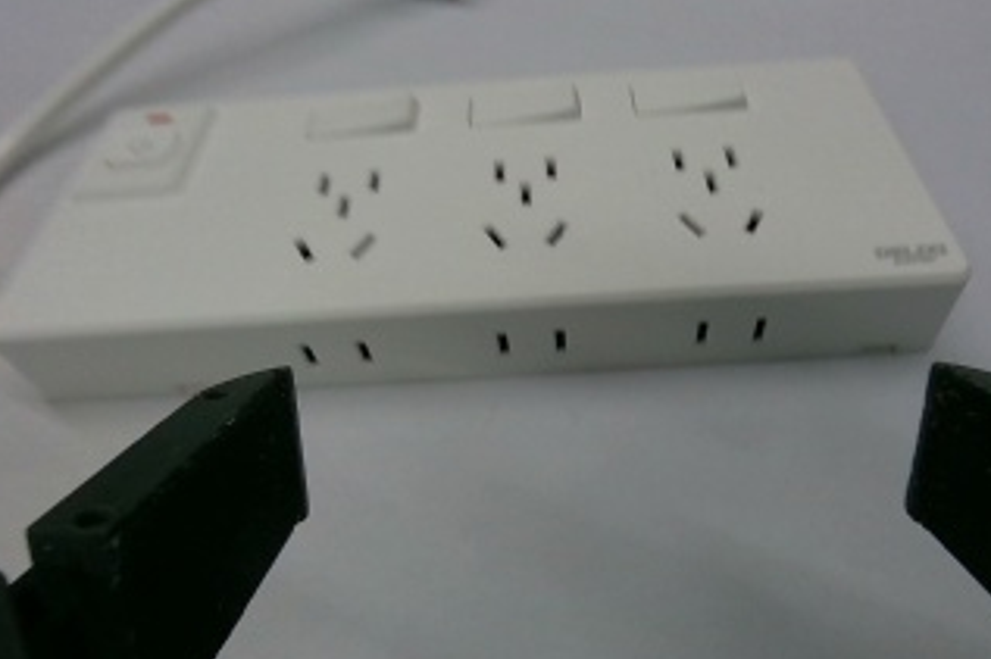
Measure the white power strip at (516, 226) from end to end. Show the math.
Actual size ≈ 20.9 cm
Edge pixels: (28, 257), (929, 201)
Size in the image = √((929 − 28)² + (257 − 201)²) = 903 px
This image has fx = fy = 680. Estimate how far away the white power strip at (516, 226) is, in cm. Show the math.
Distance from the camera = focal length × actual size ÷ size in the image = 680 × 20.9 ÷ 903 = 15.7 cm
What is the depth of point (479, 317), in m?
0.14
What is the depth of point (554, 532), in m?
0.14
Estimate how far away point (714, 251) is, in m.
0.15
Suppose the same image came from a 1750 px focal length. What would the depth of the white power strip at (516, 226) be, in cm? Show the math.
Distance from the camera = focal length × actual size ÷ size in the image = 1750 × 20.9 ÷ 903 = 40.5 cm
